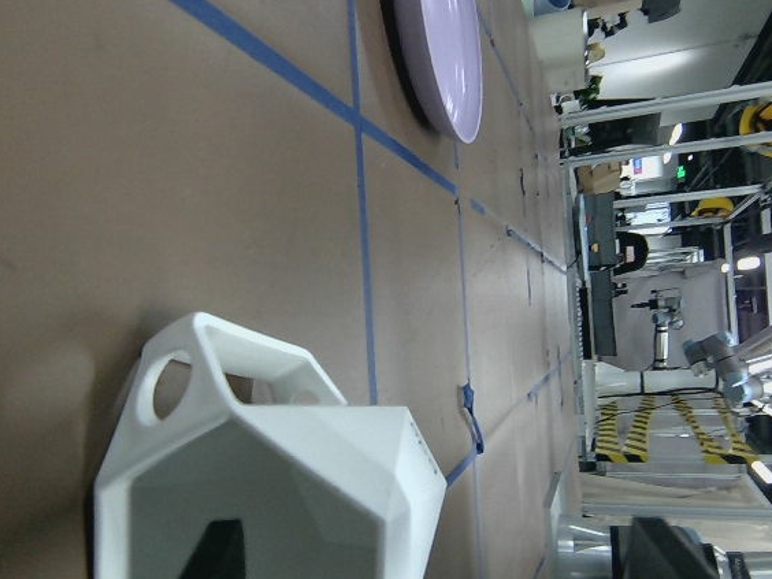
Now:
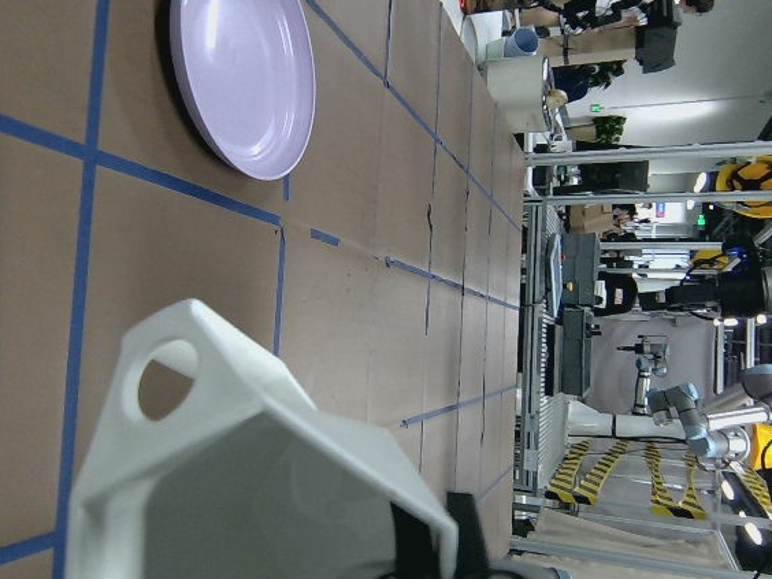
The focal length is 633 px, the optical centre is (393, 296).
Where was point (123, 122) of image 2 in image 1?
[372, 84]
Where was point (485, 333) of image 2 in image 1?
[554, 299]
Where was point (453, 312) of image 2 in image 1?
[539, 280]
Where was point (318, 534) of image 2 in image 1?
out of view
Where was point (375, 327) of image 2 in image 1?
[508, 299]
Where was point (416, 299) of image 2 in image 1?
[522, 267]
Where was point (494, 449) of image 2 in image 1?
[567, 416]
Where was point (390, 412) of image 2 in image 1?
[521, 386]
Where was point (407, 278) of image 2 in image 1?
[517, 246]
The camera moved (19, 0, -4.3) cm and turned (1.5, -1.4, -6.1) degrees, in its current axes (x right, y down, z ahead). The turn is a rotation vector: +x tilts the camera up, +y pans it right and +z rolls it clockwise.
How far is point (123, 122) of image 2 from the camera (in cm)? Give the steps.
Same point in image 1: (372, 84)
Lens distortion: small
Corrected for the turn = (372, 84) rotated by (-1.5, 1.4, 6.1) degrees = (409, 102)
Shift in x = 409 - 123 = 286 px
Pixels from centre = 409 - 393 = 16 px
Depth = (focal length × move right - pixels from centre × move ahead) / shift = (633 × 19 - 16 × (-4.3)) / 286 = (12027 - (-68.8)) / 286 = 12095.8 / 286 = 42.3 cm
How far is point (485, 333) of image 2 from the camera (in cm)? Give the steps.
Same point in image 1: (554, 299)
Lens distortion: small
Corrected for the turn = (554, 299) rotated by (-1.5, 1.4, 6.1) degrees = (569, 334)
Shift in x = 569 - 485 = 84 px
Pixels from centre = 569 - 393 = 176 px
Depth = (focal length × move right - pixels from centre × move ahead) / shift = (633 × 19 - 176 × (-4.3)) / 84 = (12027 - (-756.8)) / 84 = 12783.8 / 84 = 152.2 cm
